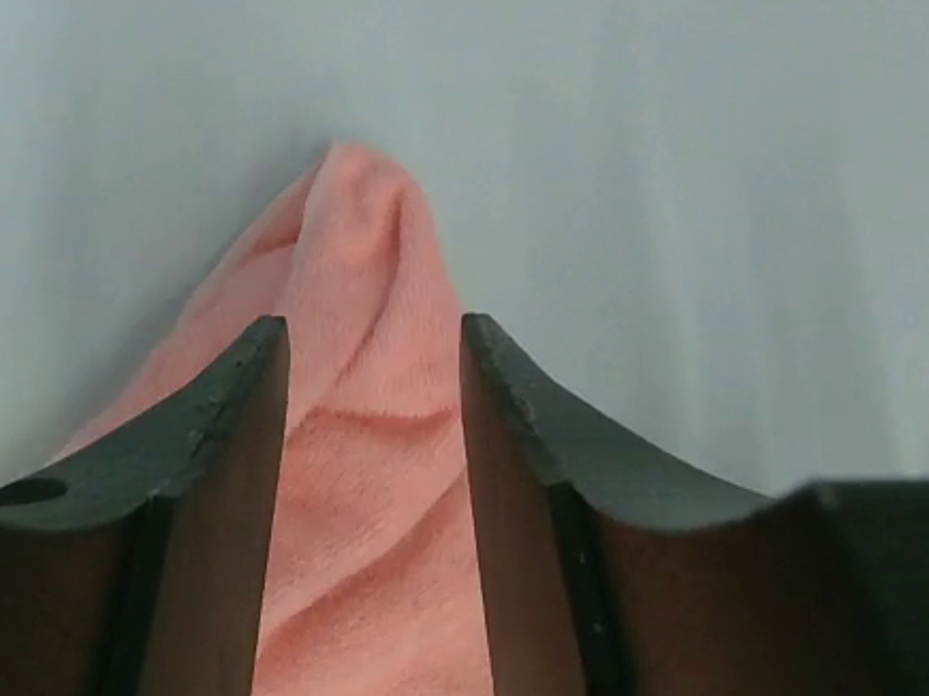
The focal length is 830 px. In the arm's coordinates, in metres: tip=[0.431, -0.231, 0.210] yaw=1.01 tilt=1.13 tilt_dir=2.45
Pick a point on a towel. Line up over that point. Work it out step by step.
Towel: pixel (370, 656)
Spot straight below the gripper: (259, 386)
Error right in the image ≈ 0.038 m
Error up in the image ≈ -0.096 m
Image right, in the arm's axes = (cos(yaw), sin(yaw)) = (cos(1.01), sin(1.01)) = (0.532, 0.847)
Image up, in the arm's axes = (-sin(yaw), cos(yaw)) = (-0.847, 0.532)
Move = error right * image right + error up * image up = 0.038 * (0.532, 0.847) + (-0.096) * (-0.847, 0.532) = (0.102, -0.019) m
Goal = tip + move = (0.431, -0.231) + (0.102, -0.019) = (0.533, -0.250) m
Distance to move = sqrt(0.102^2 + (-0.019)^2) = 0.104 m
Lined up to begin with (within 0.02 m)? 0.104 >= 0.02, so no
